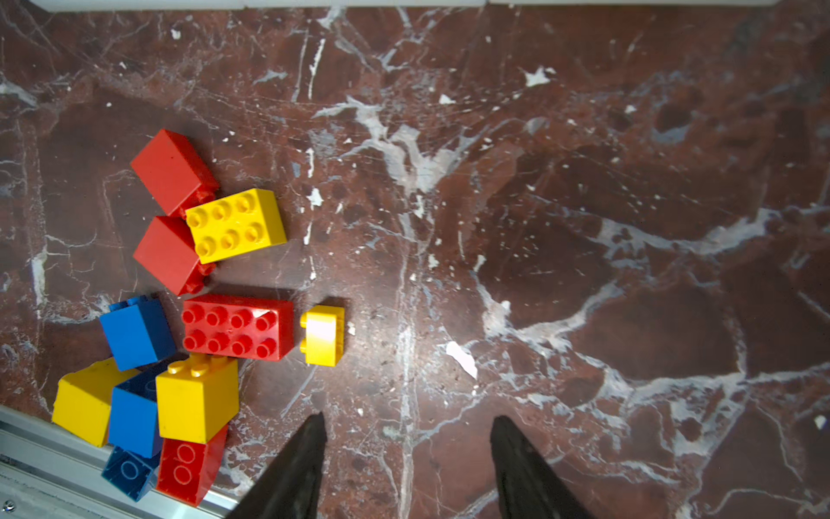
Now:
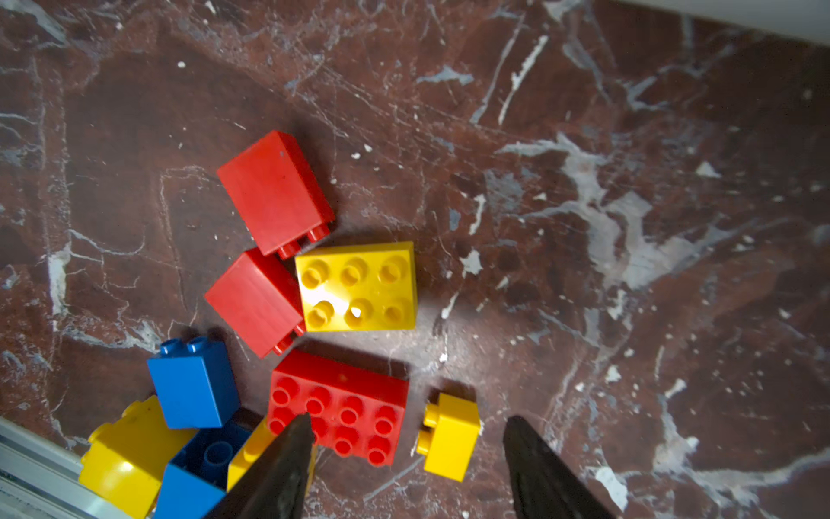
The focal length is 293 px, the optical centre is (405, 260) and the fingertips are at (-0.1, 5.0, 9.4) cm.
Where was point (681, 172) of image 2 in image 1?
[430, 105]
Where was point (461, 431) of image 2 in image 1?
[325, 323]
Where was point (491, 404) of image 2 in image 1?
[354, 306]
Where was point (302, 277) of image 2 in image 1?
[189, 222]
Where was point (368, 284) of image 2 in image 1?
[231, 217]
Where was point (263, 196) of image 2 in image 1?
[160, 174]
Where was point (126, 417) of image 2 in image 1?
[89, 368]
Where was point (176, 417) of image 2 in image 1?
[122, 357]
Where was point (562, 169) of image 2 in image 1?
[356, 119]
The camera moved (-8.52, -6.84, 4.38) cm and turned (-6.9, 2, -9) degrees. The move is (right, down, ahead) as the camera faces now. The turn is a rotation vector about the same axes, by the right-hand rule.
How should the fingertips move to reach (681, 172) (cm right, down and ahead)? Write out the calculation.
Same point in image 1: (430, 105)
Lens distortion: small
Corrected for the turn = (430, 105) rotated by (6.9, -2, 9) degrees = (450, 63)
Shift in x = 450 - 681 = -231 px
Pixels from centre = 450 - 405 = 45 px
Depth = (focal length * move right - pixels from centre * move ahead) / shift = (293 * (-8.52) - 45 * 4.38) / (-231) = (-2496.36 - 197.1) / (-231) = -2693.46 / (-231) = 11.7 cm
Right of the camera: about 11.1 cm
Down from the camera: about -3.3 cm
From the fingertips = (right, down, depth) - fingertips = (11.1, -3.3, 11.7) - (-0.1, 5.0, 9.4) = (11.2, -8.3, 2.3) cm
If I closed now, would that point be between the fingertips? no
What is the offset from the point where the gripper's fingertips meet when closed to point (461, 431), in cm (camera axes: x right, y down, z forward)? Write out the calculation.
Same point in image 1: (325, 323)
Lens distortion: small
Corrected for the turn = (325, 323) rotated by (6.9, -2, 9) degrees = (309, 274)
Shift in y = 274 - 431 = -157 px
Pixels from centre = 274 - 260 = 14 px
Depth = (focal length * move down - pixels from centre * move ahead) / shift = (293 * (-6.84) - 14 * 4.38) / (-157) = (-2004.12 - 61.32) / (-157) = -2065.44 / (-157) = 13.2 cm
Right of the camera: about 2.5 cm
Down from the camera: about 7.3 cm
From the fingertips = (right, down, depth) - fingertips = (2.5, 7.3, 13.2) - (-0.1, 5.0, 9.4) = (2.6, 2.3, 3.8) cm
If I closed now, would that point be between the fingertips? no
